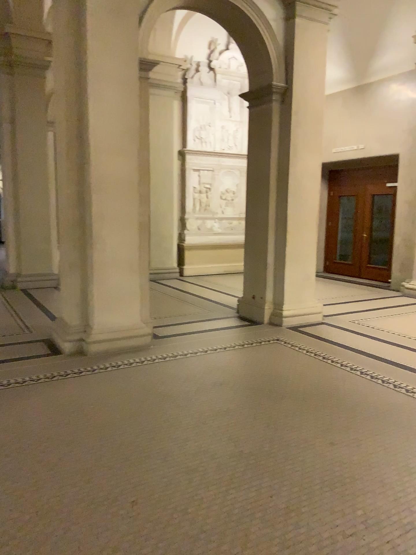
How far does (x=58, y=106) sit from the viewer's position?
476 centimetres

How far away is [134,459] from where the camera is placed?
111 inches

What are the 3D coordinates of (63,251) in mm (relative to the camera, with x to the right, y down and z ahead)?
(-1563, -215, 4996)

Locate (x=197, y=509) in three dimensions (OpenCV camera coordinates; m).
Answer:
(-0.05, 1.22, 2.37)

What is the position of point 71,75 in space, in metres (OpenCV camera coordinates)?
(-1.39, -2.00, 4.73)

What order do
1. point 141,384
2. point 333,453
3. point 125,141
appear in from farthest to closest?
point 125,141, point 141,384, point 333,453

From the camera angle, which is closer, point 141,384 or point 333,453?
point 333,453

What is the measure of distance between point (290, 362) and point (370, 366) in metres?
0.78

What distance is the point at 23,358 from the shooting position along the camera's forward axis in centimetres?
464

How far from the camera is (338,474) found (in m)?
2.71

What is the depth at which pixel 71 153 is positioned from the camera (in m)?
4.84

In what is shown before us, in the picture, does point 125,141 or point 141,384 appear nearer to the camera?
point 141,384

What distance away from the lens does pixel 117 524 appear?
2.23 m

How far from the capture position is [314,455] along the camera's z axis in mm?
2918

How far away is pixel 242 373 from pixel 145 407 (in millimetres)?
1150

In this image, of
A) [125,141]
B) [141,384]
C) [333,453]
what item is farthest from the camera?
[125,141]

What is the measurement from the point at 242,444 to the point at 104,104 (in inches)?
140

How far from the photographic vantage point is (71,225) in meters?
4.94

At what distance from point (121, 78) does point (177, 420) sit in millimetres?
3458

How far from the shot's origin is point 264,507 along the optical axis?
2.40 m

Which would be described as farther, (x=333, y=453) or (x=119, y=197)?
(x=119, y=197)

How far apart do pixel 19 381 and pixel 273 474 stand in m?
2.49

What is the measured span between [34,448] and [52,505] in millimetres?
645
